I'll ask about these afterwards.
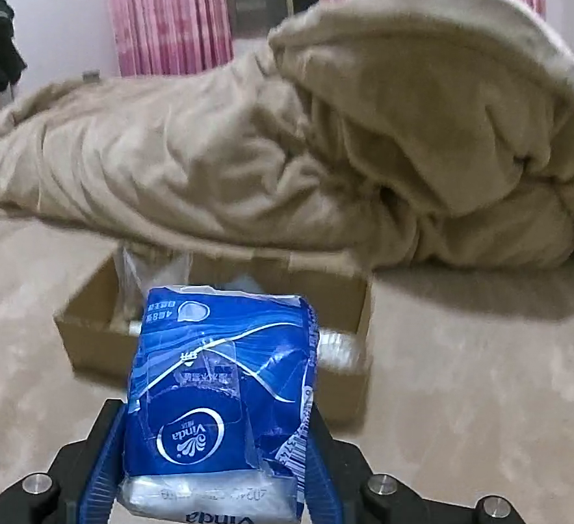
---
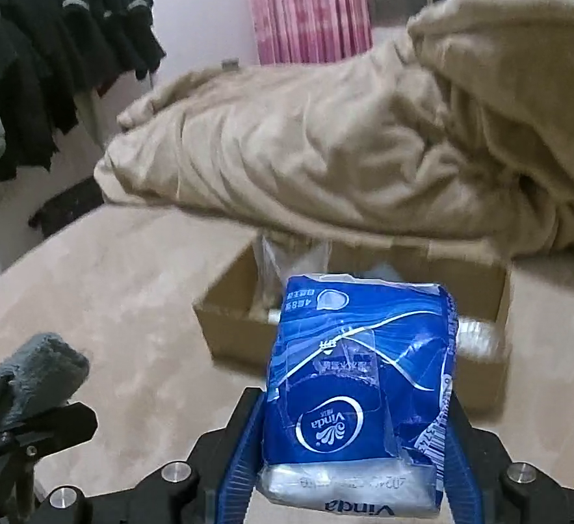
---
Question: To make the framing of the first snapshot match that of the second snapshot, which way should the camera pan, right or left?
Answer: left

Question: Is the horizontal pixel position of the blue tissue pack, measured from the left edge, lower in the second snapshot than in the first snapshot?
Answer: no

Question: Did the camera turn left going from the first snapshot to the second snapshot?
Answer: yes

